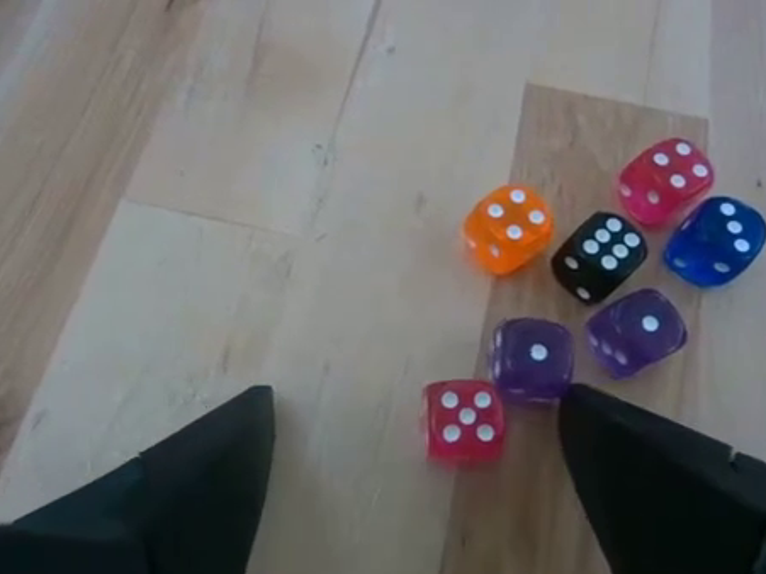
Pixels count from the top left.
To centre the red die located at (666, 179), which direction would be counterproductive to pan, right or left?
Answer:
left
Would the red die located at (666, 179) have a bigger row number than the purple die located at (636, 330) in an image array where row 0 is the top?
Answer:
no
To slide the red die located at (666, 179) away from the centre of the photo, which side of it should you push on, right or left?
Answer:
left
